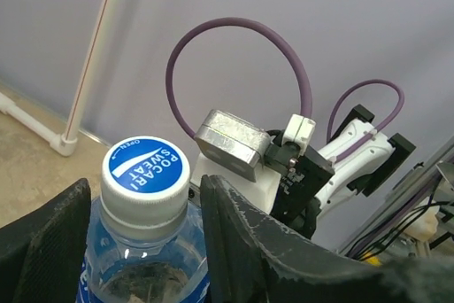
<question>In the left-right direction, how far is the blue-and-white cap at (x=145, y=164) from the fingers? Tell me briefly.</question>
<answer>My estimate is 1 millimeter left.</answer>
